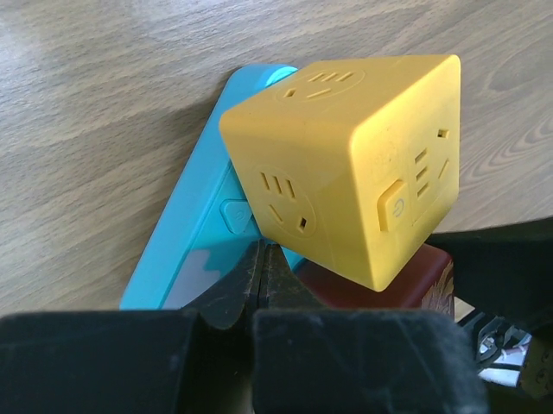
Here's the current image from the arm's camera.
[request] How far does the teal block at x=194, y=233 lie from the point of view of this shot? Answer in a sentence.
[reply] The depth is 12.8 cm.
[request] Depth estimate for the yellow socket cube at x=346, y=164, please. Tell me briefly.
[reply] About 8.3 cm.
